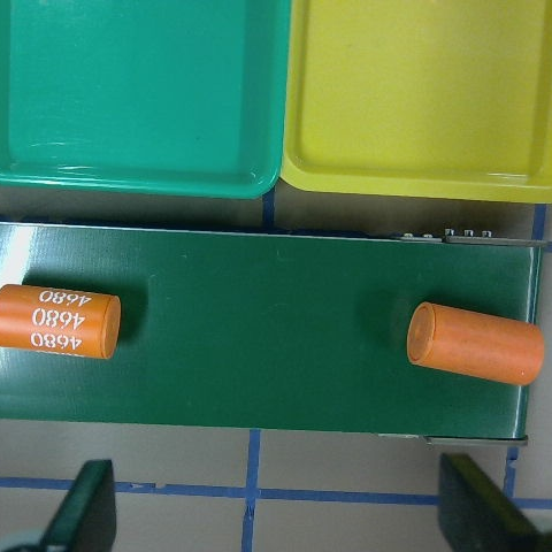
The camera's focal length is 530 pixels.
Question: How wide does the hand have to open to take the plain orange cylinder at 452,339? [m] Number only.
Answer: 0.045

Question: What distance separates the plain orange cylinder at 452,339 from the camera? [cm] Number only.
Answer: 38.2

